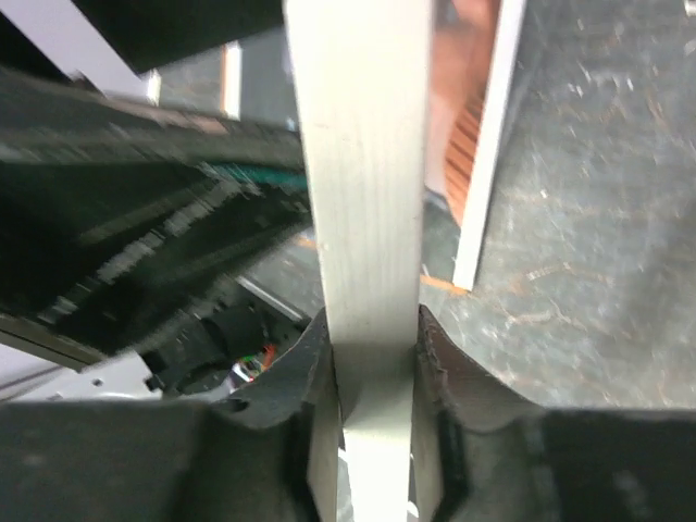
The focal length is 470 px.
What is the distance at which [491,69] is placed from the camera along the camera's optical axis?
34.2 centimetres

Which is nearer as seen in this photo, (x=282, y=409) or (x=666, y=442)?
(x=666, y=442)

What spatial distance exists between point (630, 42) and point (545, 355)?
0.231 meters

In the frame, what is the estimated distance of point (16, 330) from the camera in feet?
0.318

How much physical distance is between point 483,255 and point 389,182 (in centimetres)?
31.5

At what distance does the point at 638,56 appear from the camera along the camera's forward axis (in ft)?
0.950

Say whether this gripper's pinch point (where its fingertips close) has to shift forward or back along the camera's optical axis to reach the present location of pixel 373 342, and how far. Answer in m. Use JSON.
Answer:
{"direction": "back", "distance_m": 0.042}

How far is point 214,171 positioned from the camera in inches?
3.78

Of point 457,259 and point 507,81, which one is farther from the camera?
point 457,259

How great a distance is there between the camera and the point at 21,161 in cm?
8.5

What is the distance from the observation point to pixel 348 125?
76mm

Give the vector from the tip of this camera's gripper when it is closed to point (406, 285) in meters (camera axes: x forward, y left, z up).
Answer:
(-0.052, -0.003, 0.012)

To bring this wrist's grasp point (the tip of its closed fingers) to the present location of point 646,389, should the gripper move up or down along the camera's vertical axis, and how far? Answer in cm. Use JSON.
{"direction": "down", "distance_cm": 7.7}

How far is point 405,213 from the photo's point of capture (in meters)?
0.086

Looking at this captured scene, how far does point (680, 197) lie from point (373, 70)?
308 millimetres

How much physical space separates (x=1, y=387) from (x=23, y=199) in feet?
2.332

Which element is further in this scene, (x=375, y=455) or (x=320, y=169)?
(x=375, y=455)

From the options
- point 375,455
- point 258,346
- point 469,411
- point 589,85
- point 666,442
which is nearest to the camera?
point 666,442

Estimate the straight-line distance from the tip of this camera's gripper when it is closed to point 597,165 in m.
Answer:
0.250

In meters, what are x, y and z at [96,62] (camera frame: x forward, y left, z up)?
(0.587, 0.302, 0.239)

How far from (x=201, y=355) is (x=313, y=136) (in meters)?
0.409

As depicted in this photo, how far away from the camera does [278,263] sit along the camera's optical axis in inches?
20.38

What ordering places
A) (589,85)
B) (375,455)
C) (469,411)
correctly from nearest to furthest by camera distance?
(469,411)
(375,455)
(589,85)

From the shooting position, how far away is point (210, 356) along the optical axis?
0.453 meters

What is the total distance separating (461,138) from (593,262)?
137 mm

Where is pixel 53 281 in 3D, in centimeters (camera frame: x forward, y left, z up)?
(9.9, 5.9, -0.4)

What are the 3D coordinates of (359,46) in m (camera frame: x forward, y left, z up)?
(0.069, -0.002, 0.031)
